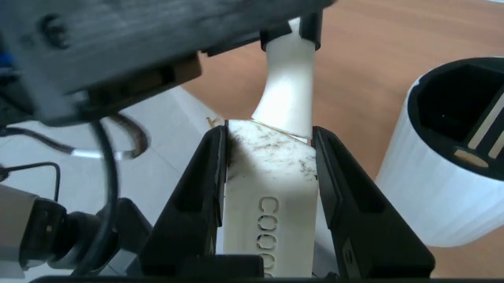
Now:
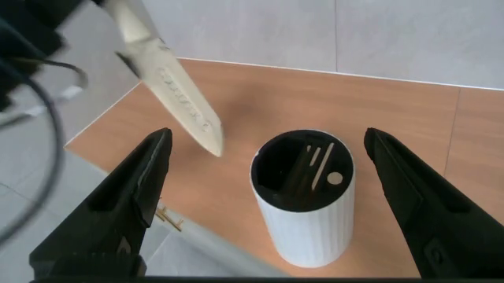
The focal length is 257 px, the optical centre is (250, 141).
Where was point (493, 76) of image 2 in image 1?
out of view
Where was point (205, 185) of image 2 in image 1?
hidden
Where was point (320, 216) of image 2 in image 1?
out of view
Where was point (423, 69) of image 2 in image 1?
out of view
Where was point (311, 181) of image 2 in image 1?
out of view
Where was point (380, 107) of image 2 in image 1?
out of view
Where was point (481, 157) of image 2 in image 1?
out of view
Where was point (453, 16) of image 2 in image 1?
out of view
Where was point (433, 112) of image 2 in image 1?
out of view
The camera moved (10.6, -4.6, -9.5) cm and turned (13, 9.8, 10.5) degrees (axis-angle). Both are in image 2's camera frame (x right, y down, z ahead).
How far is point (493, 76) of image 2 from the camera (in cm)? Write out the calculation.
In image 1: out of view, so can't triangulate
Depth ≈ 58.6 cm
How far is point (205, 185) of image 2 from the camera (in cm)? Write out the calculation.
In image 1: hidden, so can't triangulate
Depth ≈ 65.6 cm
